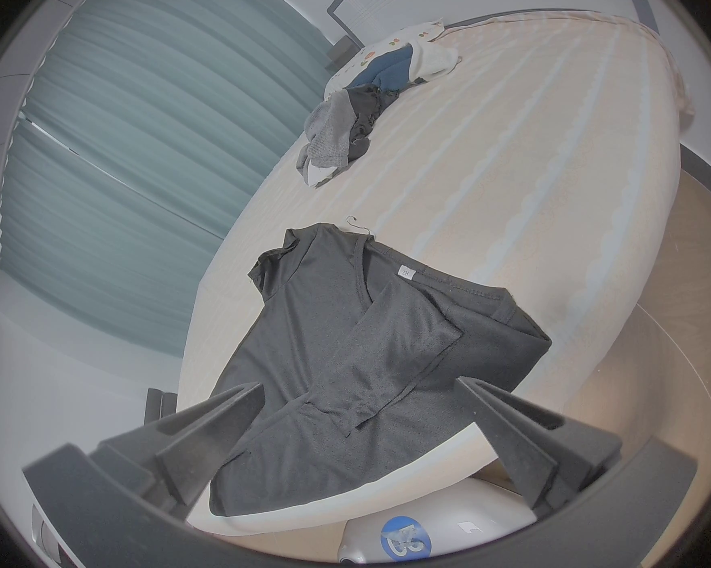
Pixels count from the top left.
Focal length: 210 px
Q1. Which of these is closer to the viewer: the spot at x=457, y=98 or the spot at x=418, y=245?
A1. The spot at x=418, y=245.

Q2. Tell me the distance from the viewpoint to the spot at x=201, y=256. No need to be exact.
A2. Approx. 154 centimetres.

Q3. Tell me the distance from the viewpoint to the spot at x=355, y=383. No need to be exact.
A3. Approx. 18 centimetres.

